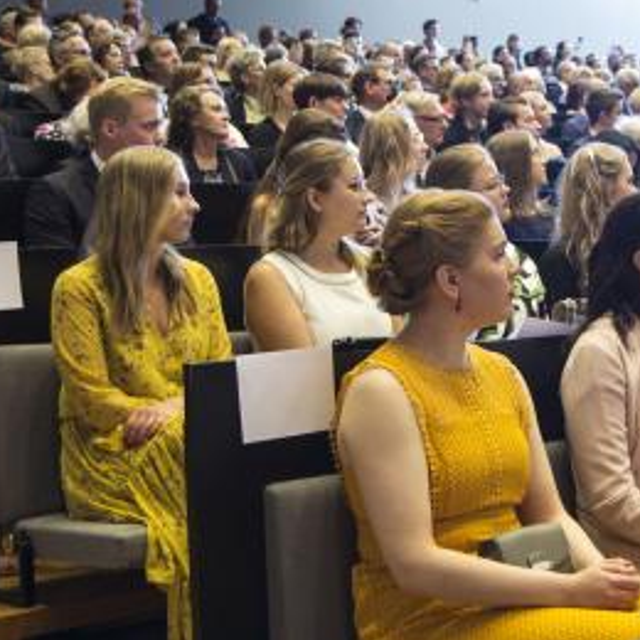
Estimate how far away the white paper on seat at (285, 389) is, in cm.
224.2
